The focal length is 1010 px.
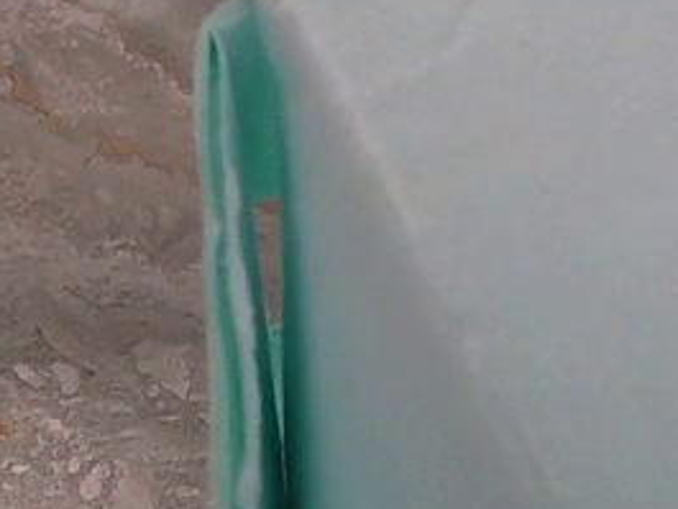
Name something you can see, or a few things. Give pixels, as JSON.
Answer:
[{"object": "paper box", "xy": [669, 241]}]

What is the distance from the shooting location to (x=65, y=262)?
157 millimetres

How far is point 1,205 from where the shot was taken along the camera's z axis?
15.4cm

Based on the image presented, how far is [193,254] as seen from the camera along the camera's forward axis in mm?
165

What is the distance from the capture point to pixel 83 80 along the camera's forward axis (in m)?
0.16

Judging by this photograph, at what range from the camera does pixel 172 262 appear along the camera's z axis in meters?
0.16

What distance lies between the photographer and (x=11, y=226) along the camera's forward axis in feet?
0.51

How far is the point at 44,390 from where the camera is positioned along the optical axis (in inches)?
6.10

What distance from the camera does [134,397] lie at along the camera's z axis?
6.29 inches
